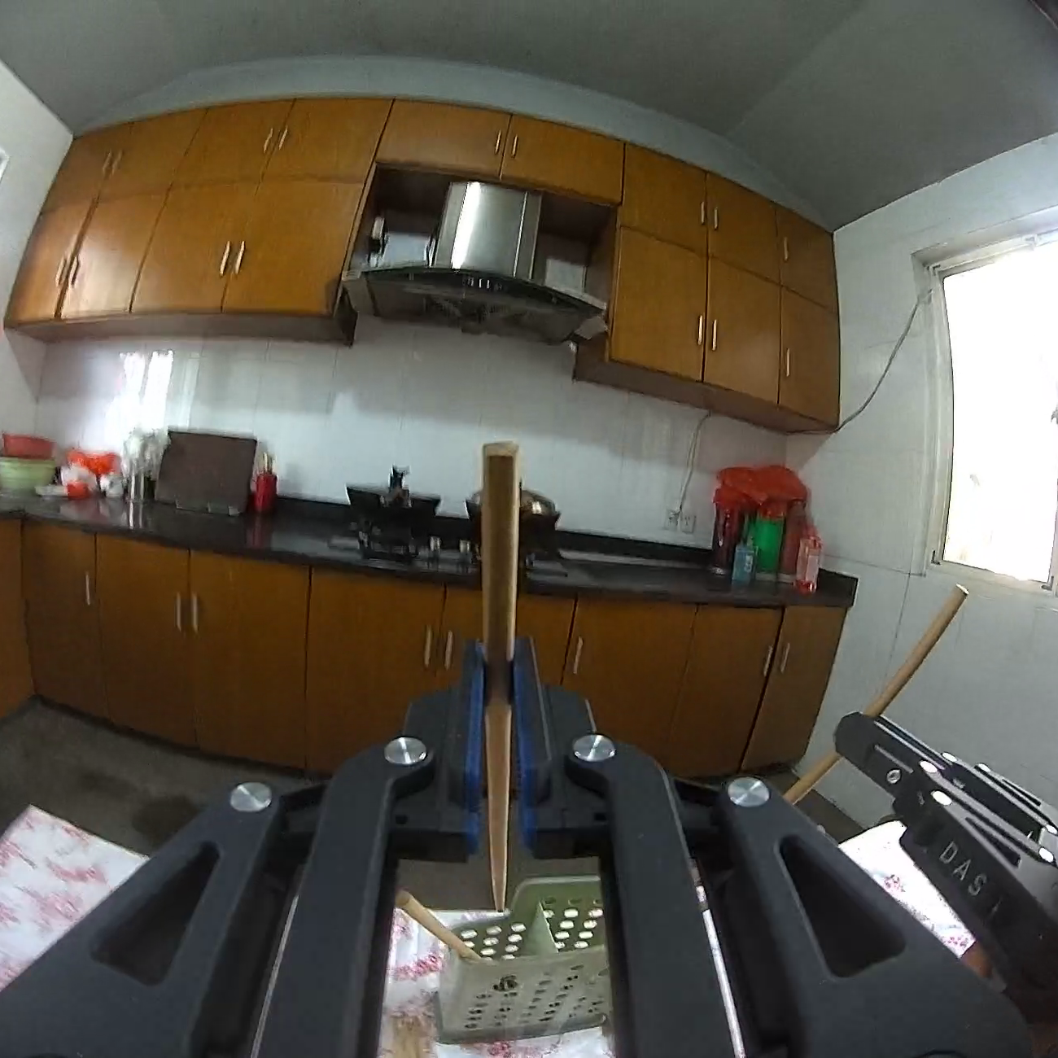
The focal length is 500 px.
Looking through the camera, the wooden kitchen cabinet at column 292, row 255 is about 133.7 centimeters away.
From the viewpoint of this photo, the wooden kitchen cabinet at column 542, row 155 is 141.1 centimeters away.
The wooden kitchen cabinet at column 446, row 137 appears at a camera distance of 135.4 centimeters.
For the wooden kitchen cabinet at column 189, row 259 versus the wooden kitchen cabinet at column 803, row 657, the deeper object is the wooden kitchen cabinet at column 803, row 657.
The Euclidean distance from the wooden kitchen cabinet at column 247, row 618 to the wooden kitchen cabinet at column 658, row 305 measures 163.2 centimeters.
